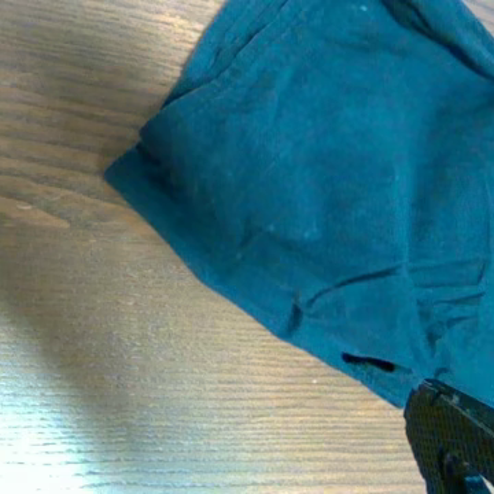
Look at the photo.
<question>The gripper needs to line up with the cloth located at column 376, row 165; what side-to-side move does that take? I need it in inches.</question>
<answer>About 4.8 in to the right, I think.</answer>
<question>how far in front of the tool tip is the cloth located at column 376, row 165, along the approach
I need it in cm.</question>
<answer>About 22.4 cm along the axis.</answer>
